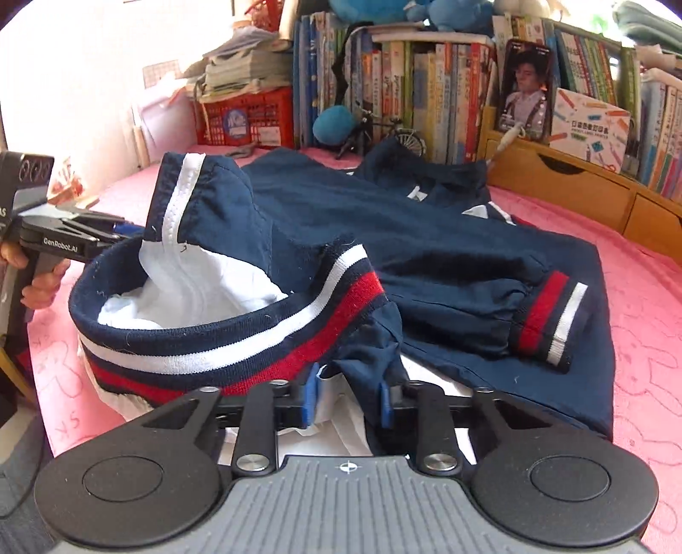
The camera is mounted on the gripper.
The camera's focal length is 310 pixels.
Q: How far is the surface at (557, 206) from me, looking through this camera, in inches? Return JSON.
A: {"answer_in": 14.7}
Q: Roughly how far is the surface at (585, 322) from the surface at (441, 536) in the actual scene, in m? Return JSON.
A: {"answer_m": 0.192}
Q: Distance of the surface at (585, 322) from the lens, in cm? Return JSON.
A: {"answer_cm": 16.9}
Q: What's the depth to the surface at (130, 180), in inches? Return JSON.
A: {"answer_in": 22.2}
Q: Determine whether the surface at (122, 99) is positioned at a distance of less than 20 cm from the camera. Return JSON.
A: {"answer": false}
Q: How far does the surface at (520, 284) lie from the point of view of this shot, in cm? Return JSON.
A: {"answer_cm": 20.1}
